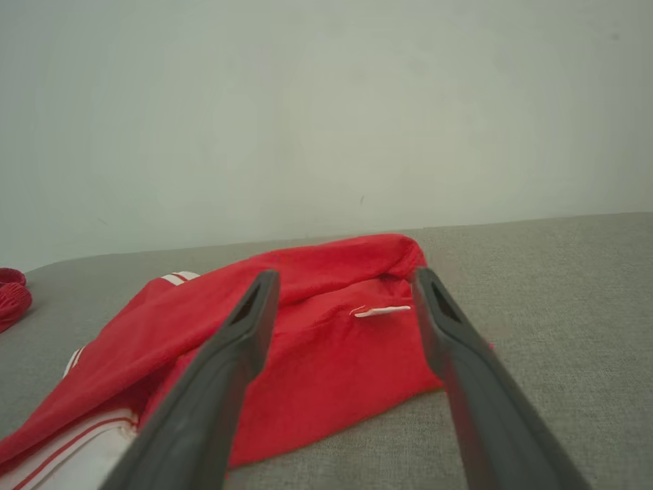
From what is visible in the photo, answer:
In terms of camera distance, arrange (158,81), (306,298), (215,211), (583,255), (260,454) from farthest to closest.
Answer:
(215,211), (158,81), (583,255), (306,298), (260,454)

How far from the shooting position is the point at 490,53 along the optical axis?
438mm

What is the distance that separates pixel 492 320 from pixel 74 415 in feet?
0.89

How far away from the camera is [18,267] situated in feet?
2.81

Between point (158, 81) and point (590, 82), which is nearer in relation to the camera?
point (590, 82)

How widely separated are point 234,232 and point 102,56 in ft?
1.19

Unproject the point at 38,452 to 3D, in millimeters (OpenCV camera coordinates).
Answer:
(-155, 111, 184)

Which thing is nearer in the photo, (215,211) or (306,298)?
(306,298)

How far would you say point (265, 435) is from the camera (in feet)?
0.66

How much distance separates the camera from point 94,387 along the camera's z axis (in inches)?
7.74

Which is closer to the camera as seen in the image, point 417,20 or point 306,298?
point 306,298

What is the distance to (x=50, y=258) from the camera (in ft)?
2.67

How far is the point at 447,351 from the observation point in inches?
2.98

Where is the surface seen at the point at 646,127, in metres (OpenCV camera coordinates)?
(0.459, -0.169, 0.426)

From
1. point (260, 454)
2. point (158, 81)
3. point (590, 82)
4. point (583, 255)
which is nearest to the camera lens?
point (260, 454)

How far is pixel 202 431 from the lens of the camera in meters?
0.06

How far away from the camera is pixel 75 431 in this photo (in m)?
0.19

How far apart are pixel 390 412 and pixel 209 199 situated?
54.6cm

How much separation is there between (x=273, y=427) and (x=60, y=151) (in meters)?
0.74

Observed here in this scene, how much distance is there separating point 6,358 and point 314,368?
32.2cm

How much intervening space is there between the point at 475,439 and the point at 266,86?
22.15 inches

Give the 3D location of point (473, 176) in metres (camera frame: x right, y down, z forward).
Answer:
(0.236, -0.110, 0.518)

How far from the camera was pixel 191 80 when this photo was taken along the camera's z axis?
0.56 meters
